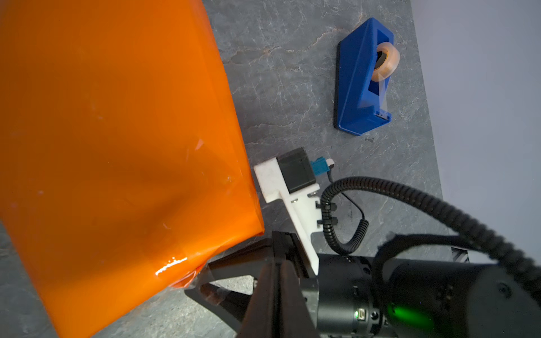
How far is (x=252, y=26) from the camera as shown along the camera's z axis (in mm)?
262

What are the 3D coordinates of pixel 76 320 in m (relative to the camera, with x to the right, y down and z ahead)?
(-0.115, 0.084, 0.111)

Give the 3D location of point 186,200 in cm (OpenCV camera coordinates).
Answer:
(-5.9, 2.2, 13.0)

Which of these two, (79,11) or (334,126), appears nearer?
(79,11)

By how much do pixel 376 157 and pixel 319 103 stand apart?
0.529 feet

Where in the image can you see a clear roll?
(386, 62)

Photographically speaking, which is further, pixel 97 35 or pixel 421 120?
pixel 421 120

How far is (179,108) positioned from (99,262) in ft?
0.315

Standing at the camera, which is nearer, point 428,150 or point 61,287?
point 61,287

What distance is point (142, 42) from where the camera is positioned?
0.354 ft

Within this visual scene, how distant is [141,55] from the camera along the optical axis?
108mm

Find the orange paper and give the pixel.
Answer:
(117, 140)

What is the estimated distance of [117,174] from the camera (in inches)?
4.36

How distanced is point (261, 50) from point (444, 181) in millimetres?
564

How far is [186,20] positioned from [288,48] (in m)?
0.205

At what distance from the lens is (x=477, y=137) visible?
1.499ft

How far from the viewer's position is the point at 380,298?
0.140 metres

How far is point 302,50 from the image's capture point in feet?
0.991

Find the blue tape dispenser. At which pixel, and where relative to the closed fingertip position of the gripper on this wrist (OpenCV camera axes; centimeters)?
(351, 88), offset (12.4, -16.7, 20.8)

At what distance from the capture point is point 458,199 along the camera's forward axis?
19.61 inches
